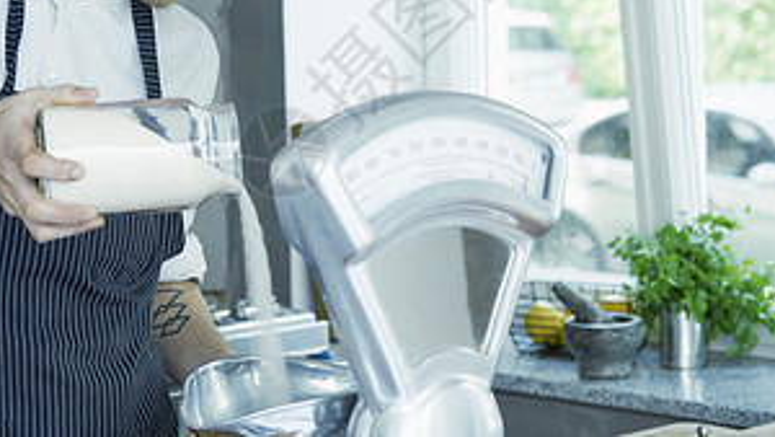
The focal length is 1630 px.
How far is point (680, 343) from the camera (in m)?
3.350
